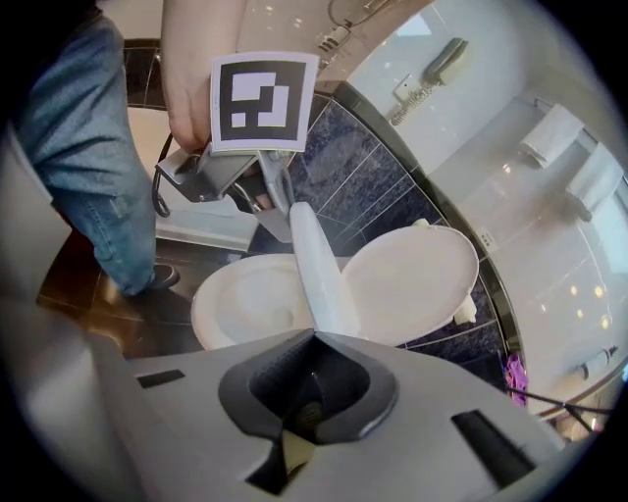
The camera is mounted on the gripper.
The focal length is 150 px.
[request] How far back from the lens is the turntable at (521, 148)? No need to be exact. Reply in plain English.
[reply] The camera can't see the turntable from here.
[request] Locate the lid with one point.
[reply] (412, 285)
